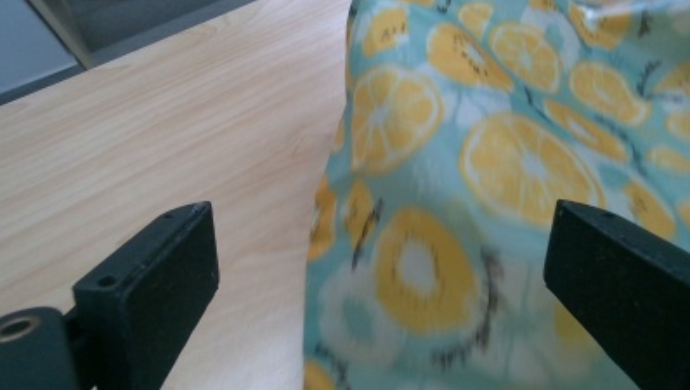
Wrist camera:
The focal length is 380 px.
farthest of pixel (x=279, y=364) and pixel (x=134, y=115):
pixel (x=134, y=115)
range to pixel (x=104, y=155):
27.4 centimetres
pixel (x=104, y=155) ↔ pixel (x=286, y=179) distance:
14.1 centimetres
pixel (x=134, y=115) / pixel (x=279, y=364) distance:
22.5 centimetres
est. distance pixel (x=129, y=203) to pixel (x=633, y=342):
27.0 centimetres
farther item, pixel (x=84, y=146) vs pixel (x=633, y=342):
pixel (x=84, y=146)
